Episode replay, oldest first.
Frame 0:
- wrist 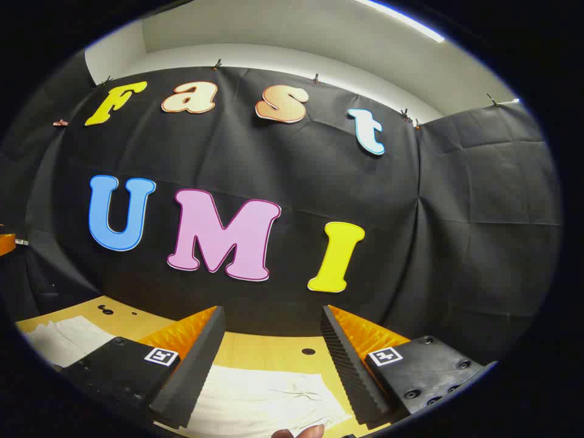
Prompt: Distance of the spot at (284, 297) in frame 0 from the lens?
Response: 72.5cm

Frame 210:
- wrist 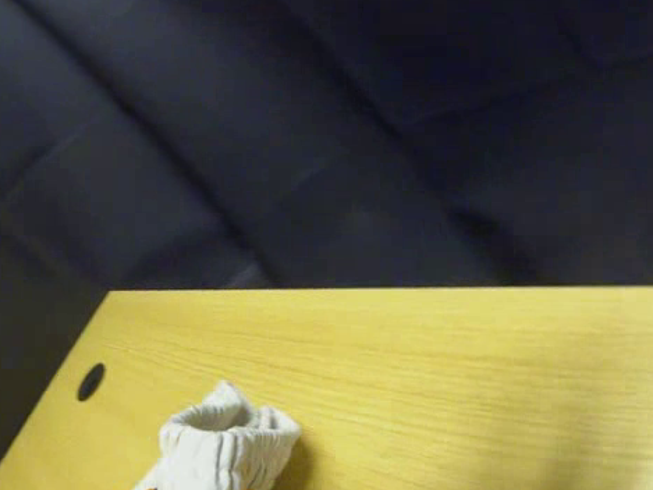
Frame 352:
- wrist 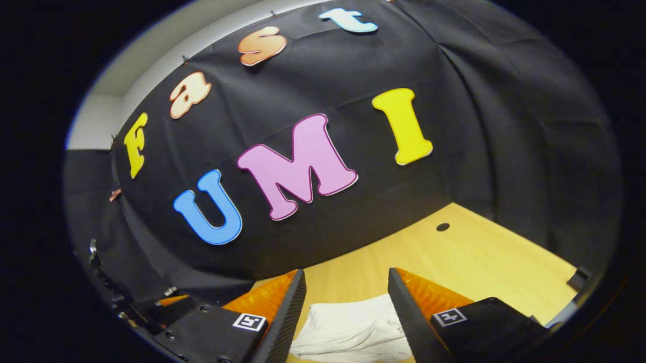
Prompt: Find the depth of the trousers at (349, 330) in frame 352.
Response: 35.8cm

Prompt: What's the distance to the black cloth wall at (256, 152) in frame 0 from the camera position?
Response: 67.5cm

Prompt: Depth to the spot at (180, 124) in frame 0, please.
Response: 58.9cm

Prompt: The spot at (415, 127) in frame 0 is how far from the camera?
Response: 89.3cm

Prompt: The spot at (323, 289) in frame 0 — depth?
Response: 73.7cm

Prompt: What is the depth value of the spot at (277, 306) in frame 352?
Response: 8.3cm

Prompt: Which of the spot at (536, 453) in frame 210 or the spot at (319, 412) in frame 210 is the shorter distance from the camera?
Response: The spot at (536, 453) in frame 210

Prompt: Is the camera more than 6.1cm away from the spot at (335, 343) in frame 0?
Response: Yes

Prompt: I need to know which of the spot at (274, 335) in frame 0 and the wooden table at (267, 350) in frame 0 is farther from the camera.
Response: The spot at (274, 335) in frame 0

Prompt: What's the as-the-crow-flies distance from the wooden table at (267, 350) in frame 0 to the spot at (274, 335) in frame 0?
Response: 13.3cm

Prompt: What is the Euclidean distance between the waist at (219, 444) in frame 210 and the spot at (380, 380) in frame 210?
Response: 12.4cm

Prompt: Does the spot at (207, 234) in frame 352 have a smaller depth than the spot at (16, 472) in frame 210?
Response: No

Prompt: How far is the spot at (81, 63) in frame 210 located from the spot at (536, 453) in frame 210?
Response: 71.8cm

